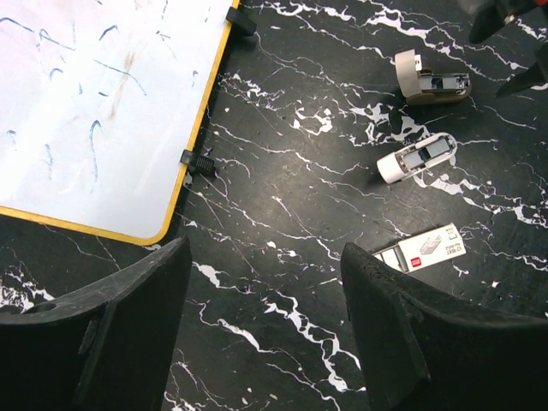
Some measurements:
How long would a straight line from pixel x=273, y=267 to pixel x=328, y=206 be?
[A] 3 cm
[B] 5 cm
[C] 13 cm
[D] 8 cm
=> D
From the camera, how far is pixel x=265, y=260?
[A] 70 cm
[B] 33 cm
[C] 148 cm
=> B
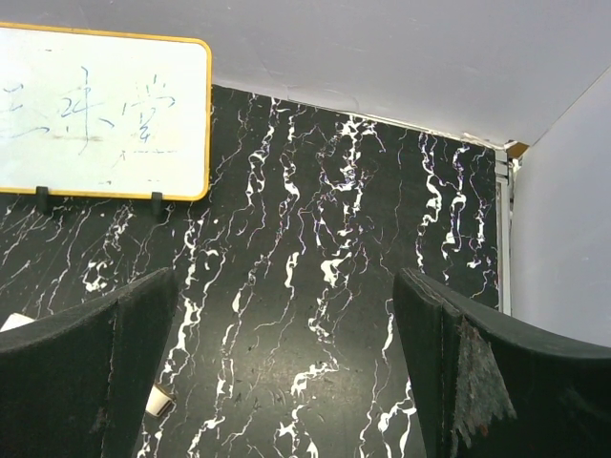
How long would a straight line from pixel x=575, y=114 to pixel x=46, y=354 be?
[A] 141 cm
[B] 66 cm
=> B
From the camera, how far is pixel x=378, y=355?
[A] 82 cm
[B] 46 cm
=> B
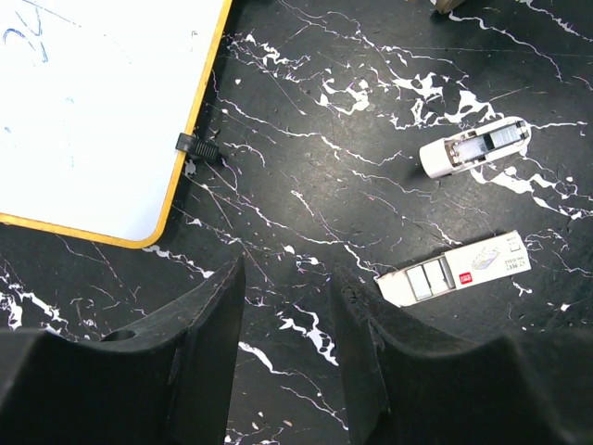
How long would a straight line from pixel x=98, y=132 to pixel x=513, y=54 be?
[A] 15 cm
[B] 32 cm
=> B
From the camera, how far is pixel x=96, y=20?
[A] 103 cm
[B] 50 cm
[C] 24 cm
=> C
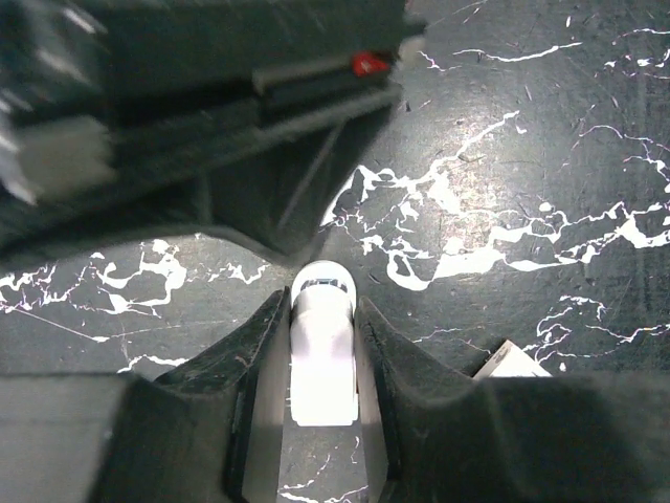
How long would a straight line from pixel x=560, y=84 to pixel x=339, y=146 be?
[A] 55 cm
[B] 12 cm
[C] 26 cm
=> B
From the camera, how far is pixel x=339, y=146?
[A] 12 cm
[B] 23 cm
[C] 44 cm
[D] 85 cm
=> A
